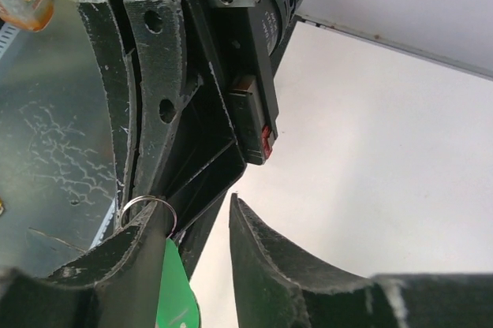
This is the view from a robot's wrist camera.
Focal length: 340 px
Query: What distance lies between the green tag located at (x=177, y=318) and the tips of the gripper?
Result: 0.061m
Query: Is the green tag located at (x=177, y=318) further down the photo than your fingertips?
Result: yes
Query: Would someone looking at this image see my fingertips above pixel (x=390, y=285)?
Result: yes
